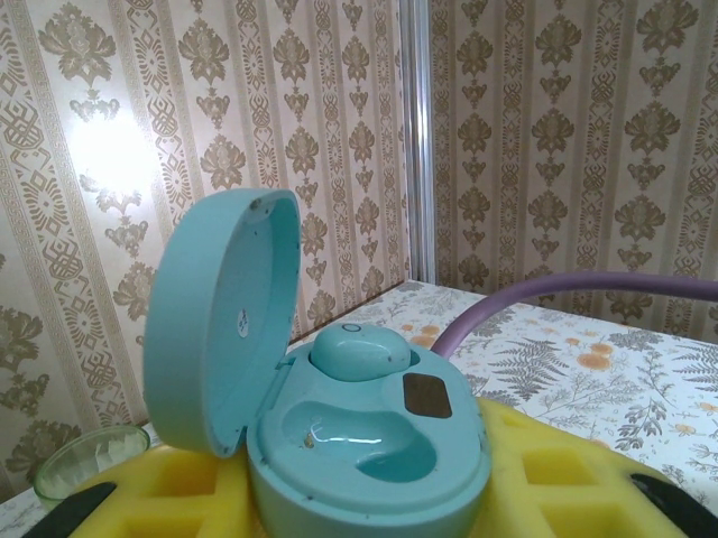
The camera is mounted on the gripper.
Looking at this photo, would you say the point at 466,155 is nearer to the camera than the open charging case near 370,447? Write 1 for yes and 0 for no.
0
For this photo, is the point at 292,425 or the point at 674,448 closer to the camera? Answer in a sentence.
The nearer one is the point at 292,425.
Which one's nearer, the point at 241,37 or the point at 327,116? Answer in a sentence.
The point at 241,37 is nearer the lens.
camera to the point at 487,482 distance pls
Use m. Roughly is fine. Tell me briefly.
About 0.06 metres from the camera.
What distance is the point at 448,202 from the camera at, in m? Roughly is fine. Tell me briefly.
Roughly 0.89 metres from the viewpoint.
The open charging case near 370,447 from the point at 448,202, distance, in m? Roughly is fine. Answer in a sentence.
I'd say 0.85 metres.
